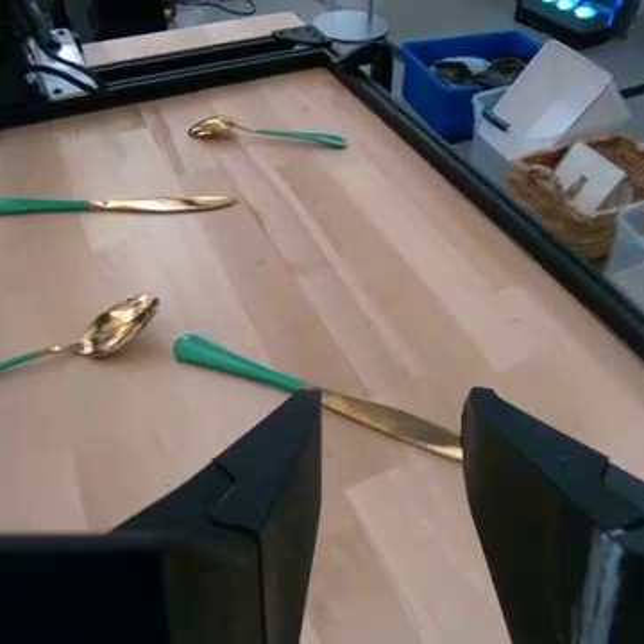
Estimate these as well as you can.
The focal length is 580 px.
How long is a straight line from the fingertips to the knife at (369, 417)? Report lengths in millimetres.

Estimated at 273 mm.

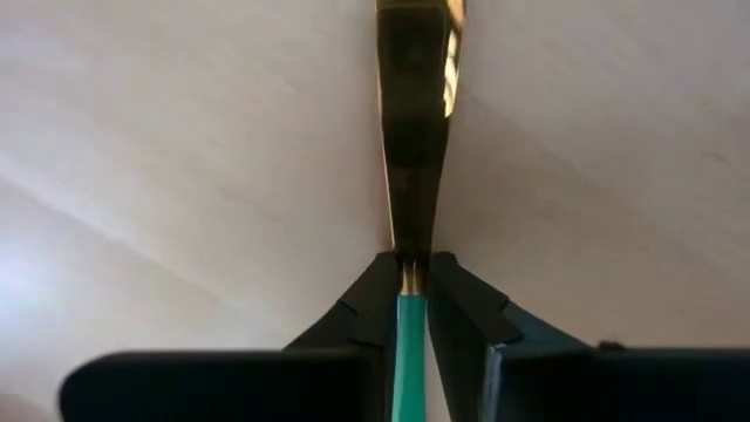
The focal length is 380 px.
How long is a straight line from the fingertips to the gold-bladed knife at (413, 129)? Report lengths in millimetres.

Estimated at 42 mm.

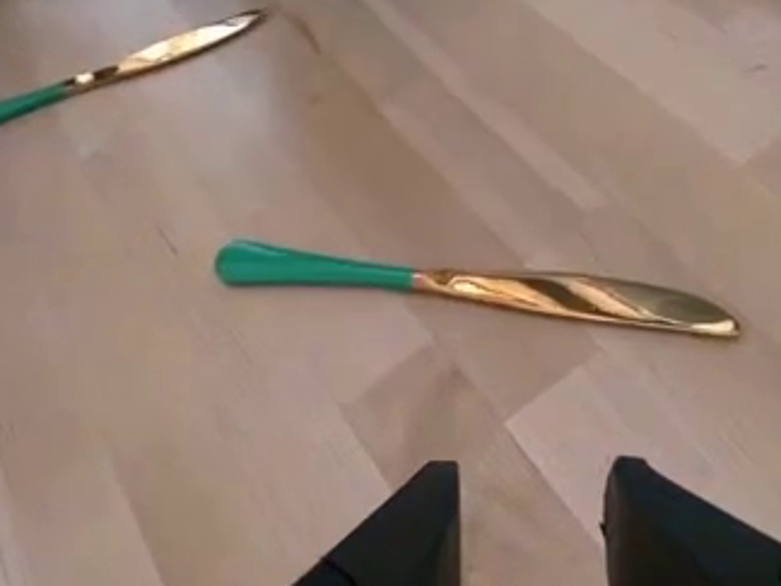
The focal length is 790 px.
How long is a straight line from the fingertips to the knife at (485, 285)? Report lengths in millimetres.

Estimated at 215 mm.

